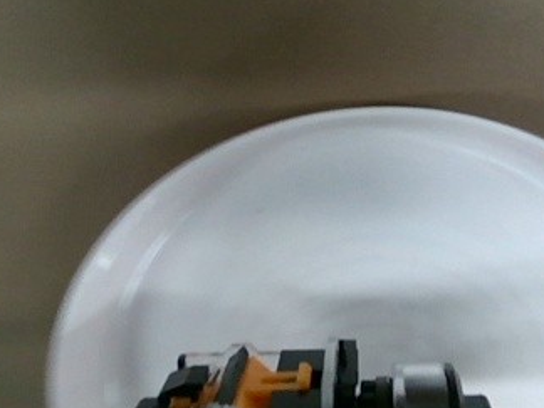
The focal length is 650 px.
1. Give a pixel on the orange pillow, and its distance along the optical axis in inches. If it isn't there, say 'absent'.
absent
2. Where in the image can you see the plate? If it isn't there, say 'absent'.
(387,215)
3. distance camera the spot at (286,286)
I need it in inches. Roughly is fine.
7
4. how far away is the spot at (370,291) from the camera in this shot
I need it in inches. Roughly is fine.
7
